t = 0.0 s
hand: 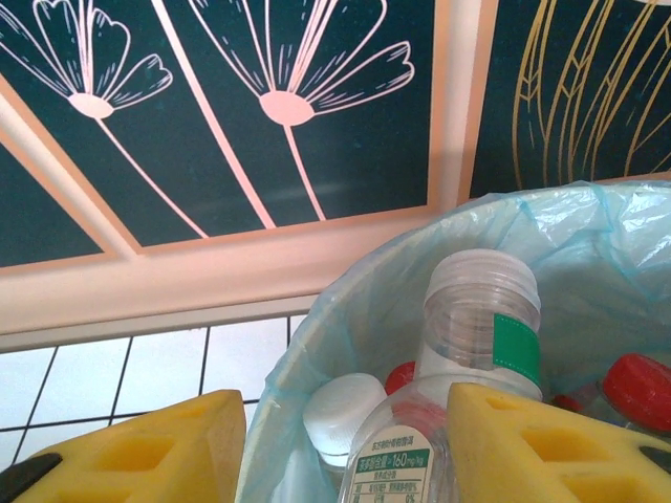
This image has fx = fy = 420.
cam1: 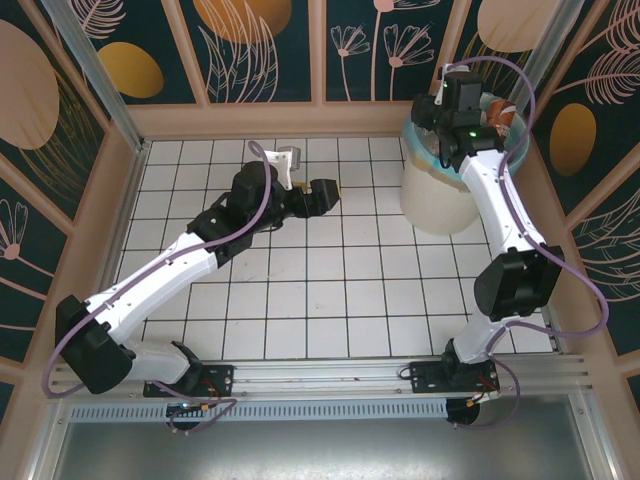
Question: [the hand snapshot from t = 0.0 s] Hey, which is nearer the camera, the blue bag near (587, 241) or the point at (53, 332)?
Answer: The blue bag near (587, 241)

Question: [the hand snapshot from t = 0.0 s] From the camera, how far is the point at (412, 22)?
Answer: 28.3 cm

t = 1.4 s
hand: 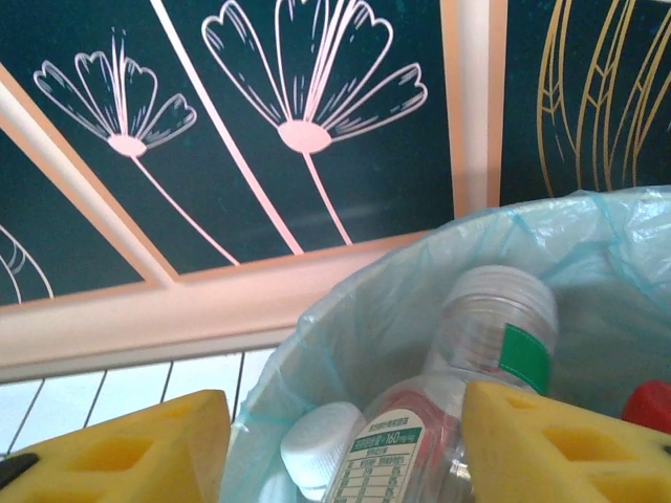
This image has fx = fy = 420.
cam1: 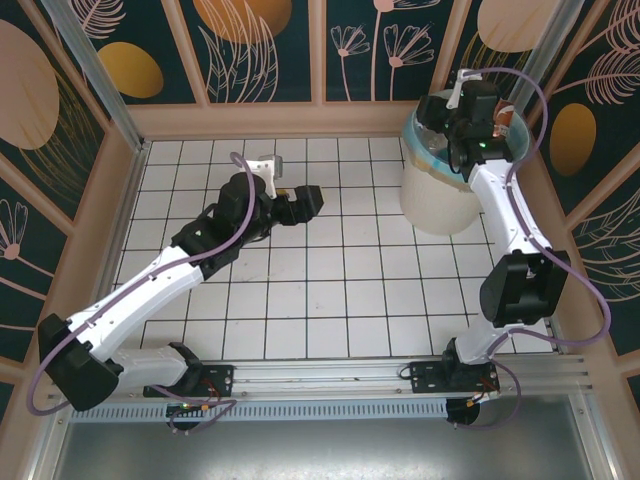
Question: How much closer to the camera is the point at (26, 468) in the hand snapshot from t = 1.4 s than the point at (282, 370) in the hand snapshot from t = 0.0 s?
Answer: 7.8 cm

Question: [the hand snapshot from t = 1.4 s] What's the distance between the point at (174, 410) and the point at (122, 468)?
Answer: 1.2 cm

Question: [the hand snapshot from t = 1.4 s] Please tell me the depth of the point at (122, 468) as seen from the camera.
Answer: 7.1 cm

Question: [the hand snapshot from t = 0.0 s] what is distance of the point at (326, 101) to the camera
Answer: 32.6 cm

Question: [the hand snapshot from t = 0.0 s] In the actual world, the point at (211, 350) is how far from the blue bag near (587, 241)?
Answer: 41.7 cm

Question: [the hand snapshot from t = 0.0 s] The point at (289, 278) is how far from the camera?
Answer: 50.6 cm

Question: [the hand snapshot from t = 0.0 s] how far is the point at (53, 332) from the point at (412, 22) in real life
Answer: 55.3 cm

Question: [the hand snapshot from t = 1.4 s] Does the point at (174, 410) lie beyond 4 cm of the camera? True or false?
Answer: True

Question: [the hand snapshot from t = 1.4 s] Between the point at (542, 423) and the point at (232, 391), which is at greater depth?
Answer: The point at (232, 391)

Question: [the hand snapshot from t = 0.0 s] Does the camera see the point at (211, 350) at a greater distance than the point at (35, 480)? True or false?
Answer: True

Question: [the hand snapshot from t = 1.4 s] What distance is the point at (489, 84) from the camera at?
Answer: 30.7 cm

